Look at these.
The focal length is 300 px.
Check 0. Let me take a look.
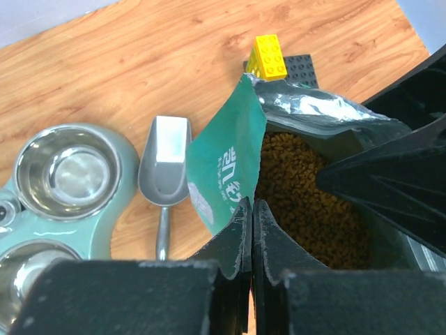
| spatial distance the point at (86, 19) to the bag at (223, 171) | 19.0 inches |
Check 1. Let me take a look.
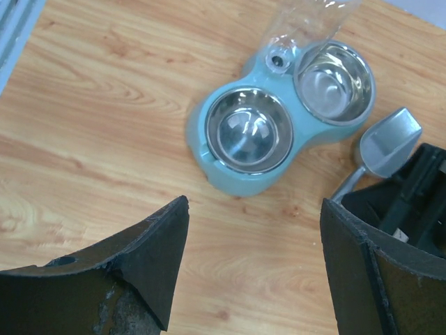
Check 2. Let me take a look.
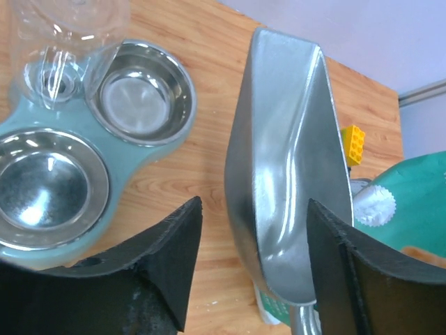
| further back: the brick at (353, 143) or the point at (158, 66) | the brick at (353, 143) |
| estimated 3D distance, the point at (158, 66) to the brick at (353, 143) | 13.0 inches |
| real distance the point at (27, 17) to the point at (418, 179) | 12.8 inches |
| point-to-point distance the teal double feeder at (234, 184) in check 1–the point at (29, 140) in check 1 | 10.4 inches |
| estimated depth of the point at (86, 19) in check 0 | 20.6 inches |
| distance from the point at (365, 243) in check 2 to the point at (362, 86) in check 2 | 29.4 inches |
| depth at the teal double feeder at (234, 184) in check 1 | 15.7 inches |
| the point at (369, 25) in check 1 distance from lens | 20.5 inches |
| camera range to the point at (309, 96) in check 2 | 6.5 inches |
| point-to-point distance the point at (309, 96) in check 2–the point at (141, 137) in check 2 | 10.8 inches |
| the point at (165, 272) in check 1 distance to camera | 4.5 inches |
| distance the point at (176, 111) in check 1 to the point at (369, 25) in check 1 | 15.1 inches |
